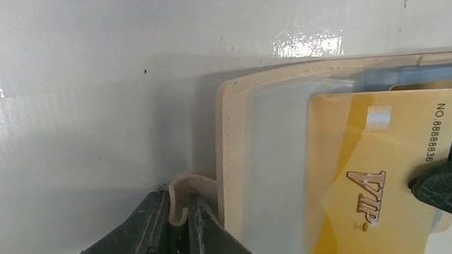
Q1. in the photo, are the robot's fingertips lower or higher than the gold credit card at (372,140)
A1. lower

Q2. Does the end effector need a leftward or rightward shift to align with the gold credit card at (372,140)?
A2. right

